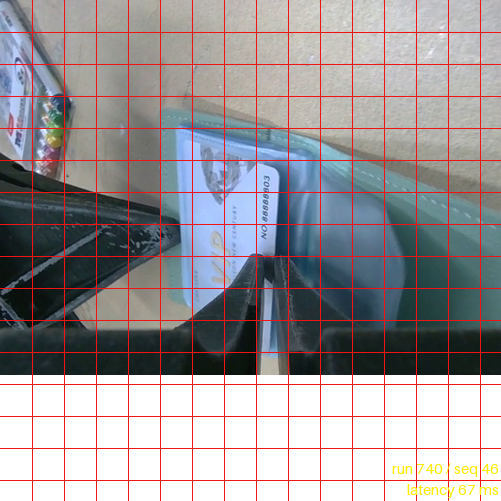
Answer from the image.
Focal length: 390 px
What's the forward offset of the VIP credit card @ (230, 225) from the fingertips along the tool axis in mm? The VIP credit card @ (230, 225): 11 millimeters.
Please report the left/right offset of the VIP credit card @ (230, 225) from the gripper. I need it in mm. About 15 millimeters to the left.
